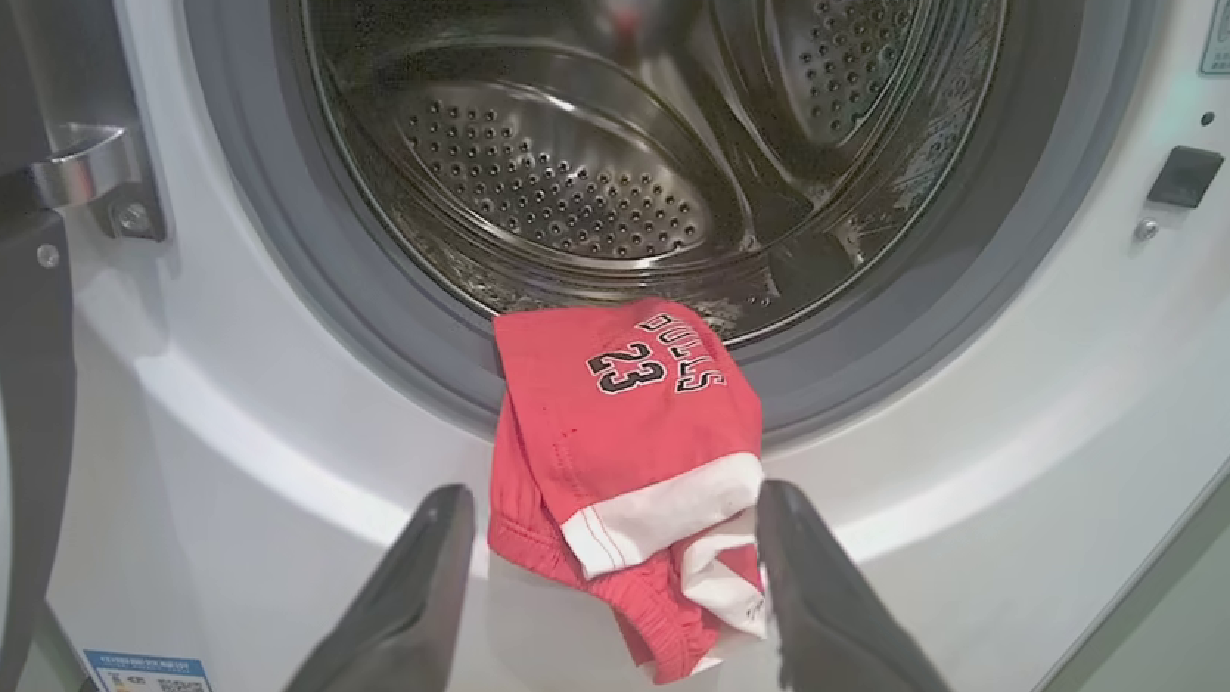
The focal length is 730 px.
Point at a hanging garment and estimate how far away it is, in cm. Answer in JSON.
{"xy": [624, 468], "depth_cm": 31.7}
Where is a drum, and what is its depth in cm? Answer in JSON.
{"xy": [640, 99], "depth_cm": 62.4}
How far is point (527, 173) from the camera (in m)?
0.648
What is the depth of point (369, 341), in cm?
31.5
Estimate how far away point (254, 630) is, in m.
0.412
